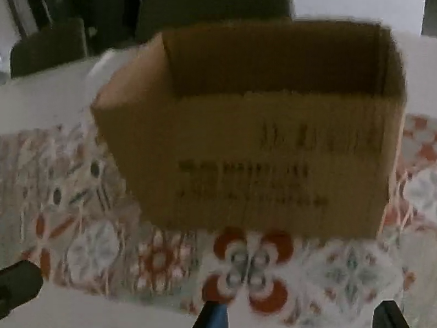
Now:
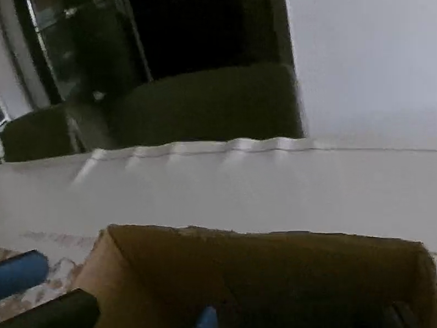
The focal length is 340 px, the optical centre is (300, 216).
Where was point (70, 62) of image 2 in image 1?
[64, 3]
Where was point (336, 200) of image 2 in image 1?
hidden
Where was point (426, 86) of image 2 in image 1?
[403, 22]
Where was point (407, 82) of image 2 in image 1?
[386, 17]
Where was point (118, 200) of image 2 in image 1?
hidden
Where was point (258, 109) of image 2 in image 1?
[256, 11]
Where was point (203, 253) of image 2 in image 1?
[234, 41]
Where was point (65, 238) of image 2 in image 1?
[84, 109]
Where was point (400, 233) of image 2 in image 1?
hidden
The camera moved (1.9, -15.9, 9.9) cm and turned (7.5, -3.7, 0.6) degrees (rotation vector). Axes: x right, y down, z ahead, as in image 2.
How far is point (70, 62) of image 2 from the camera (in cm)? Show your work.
In image 1: (64, 3)
Lens distortion: too large to triangulate
Depth by eye ~ 138.3 cm
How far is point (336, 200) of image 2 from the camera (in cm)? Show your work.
In image 1: hidden, so can't triangulate
Depth by eye ~ 44.8 cm
